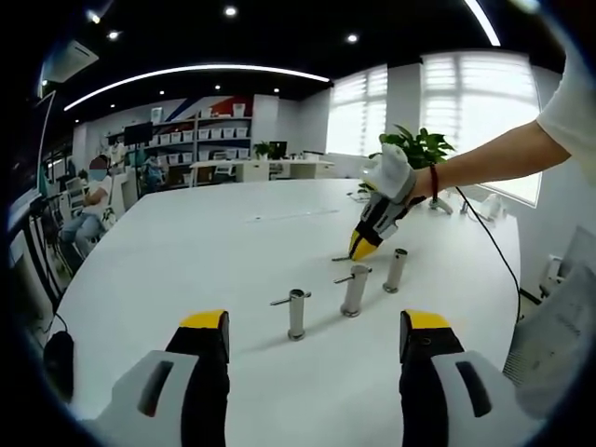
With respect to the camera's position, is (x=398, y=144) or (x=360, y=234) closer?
(x=360, y=234)

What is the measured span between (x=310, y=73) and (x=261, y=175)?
2.690 m

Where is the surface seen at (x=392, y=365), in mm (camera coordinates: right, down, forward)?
(84, 141, 152)

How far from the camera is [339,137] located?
3.896m

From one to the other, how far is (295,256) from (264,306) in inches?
5.27

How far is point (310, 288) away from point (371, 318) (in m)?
0.095

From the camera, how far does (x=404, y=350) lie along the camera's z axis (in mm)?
76

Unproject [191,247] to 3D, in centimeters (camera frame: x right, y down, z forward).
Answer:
(-24.0, 4.1, 34.5)

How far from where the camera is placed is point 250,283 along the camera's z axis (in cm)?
26.9

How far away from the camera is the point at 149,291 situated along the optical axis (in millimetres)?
208

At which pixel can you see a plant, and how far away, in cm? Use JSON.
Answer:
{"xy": [419, 149], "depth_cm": 71.5}

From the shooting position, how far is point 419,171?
0.910 ft

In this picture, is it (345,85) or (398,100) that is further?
(345,85)

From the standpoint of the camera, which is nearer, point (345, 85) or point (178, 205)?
point (178, 205)

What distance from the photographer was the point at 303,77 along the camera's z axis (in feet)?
13.236

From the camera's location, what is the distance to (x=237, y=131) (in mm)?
4468

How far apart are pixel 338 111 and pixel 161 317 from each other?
454.8 cm

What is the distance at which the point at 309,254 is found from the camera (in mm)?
359
